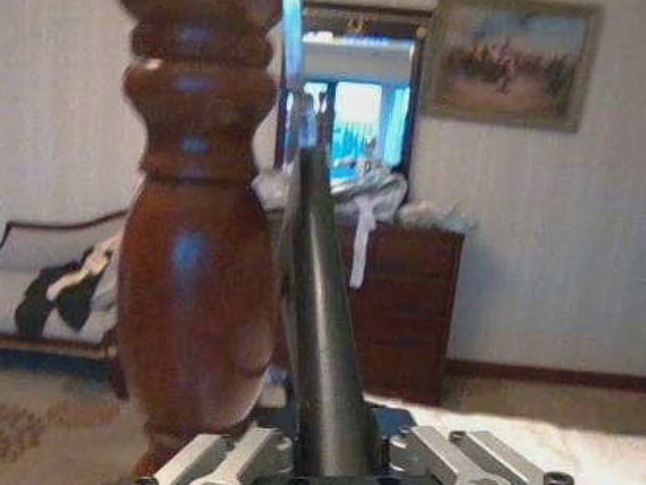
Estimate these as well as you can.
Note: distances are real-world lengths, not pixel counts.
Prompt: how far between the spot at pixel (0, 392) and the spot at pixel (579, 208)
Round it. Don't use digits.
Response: Ten feet.

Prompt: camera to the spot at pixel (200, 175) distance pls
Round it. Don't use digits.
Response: One foot.

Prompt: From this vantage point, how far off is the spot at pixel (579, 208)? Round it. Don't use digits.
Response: Eleven feet.

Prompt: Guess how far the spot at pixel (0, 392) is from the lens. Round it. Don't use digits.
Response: Nine feet.

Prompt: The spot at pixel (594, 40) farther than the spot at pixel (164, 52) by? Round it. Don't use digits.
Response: Ten feet.

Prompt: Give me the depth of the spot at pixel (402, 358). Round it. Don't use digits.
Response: Ten feet.

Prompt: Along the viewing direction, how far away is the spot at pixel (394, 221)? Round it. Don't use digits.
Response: Ten feet.

